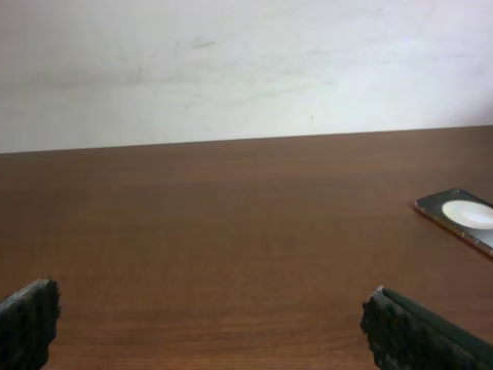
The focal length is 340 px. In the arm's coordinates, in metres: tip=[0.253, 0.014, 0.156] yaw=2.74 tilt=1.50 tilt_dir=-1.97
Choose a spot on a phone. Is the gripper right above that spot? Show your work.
Phone: at (488, 226)
Going straight down, the gripper lands: below the image
Error right in the image ~ 0.269 m
Error up in the image ~ 0.213 m
Image right, in the arm's axes = (cos(yaw), sin(yaw)) = (cos(2.74), sin(2.74)) = (-0.920, 0.391)
Image up, in the arm's axes = (-sin(yaw), cos(yaw)) = (-0.391, -0.920)
Move = error right * image right + error up * image up = 0.269 * (-0.920, 0.391) + 0.213 * (-0.391, -0.920) = (-0.331, -0.091) m
Goal = tip + move = (0.253, 0.014) + (-0.331, -0.091) = (-0.078, -0.077) m
Length of the move = sqrt((-0.331)**2 + (-0.091)**2) = 0.343 m
Lined up (within 0.02 m)? 0.343 >= 0.02, so no
